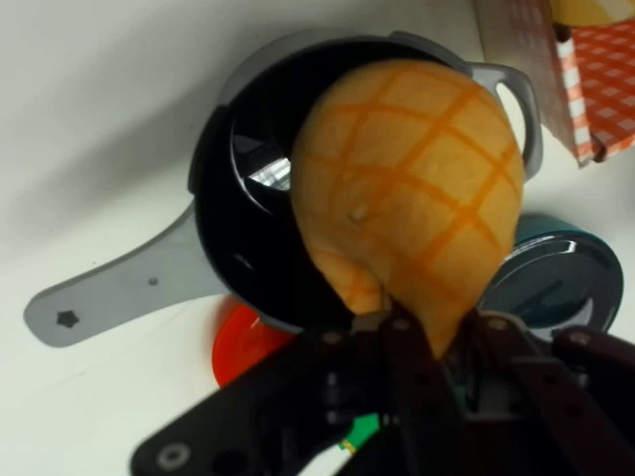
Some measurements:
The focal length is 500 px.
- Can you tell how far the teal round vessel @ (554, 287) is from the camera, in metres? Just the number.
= 0.285
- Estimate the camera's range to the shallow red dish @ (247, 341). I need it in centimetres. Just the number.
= 28.0
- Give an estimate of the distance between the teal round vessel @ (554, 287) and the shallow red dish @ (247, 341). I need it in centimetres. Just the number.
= 18.0
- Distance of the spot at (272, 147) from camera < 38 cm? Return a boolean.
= True
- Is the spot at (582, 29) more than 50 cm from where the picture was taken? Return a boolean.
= False
